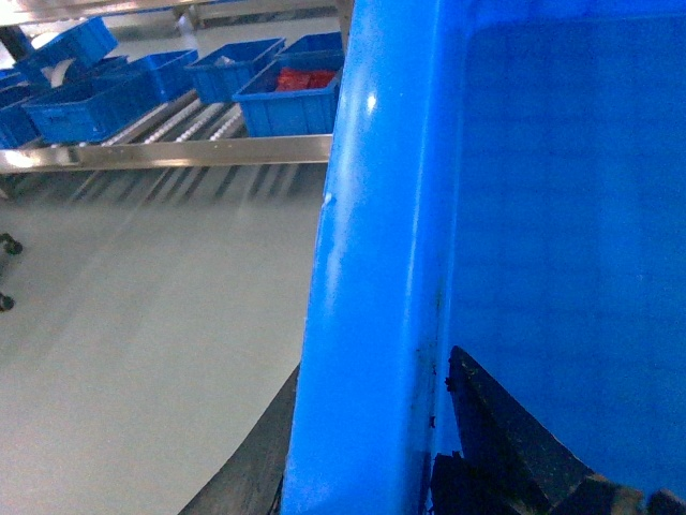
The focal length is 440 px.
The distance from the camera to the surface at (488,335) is 20.8 centimeters.
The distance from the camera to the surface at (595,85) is 23.0 centimeters.
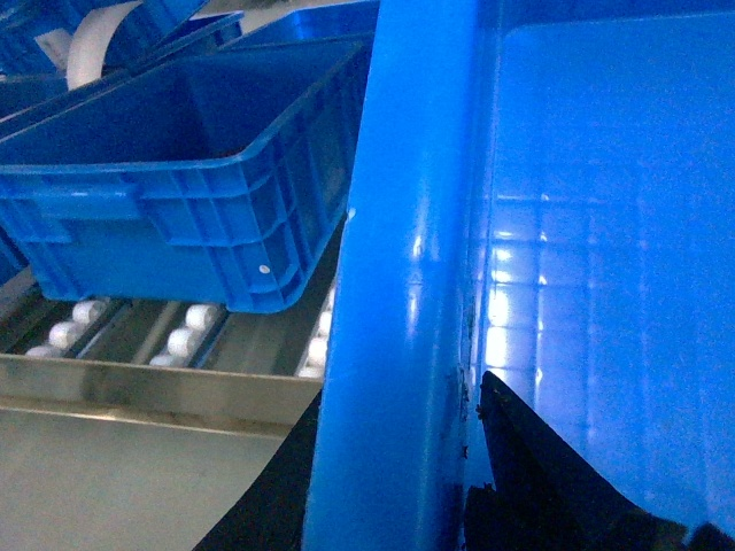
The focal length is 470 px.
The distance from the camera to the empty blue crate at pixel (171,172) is 37.8 centimeters.
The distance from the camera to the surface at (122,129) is 64.8 centimeters.
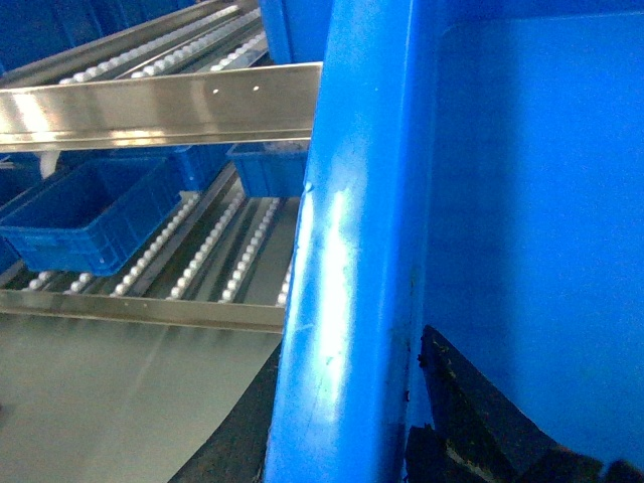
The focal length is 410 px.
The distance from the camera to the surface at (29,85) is 78.3 centimeters.
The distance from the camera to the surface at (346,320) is 6.8 centimeters.
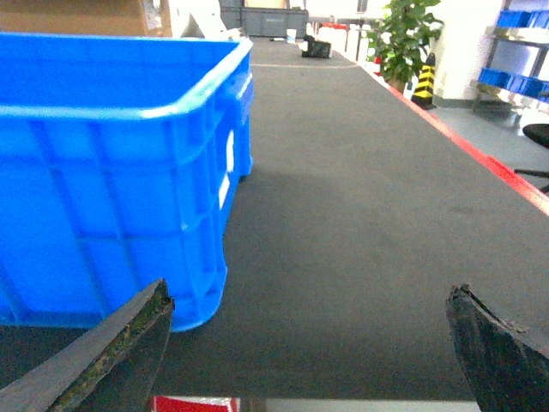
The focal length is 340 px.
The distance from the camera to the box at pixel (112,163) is 18.0 centimeters.
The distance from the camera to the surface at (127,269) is 22.3 centimeters.
